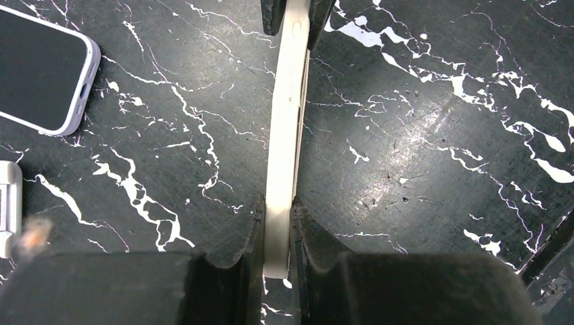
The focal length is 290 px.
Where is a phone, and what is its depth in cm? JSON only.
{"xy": [51, 55], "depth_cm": 20.7}
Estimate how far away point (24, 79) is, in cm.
20.9
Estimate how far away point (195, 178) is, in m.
0.211
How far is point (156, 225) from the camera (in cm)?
21.4
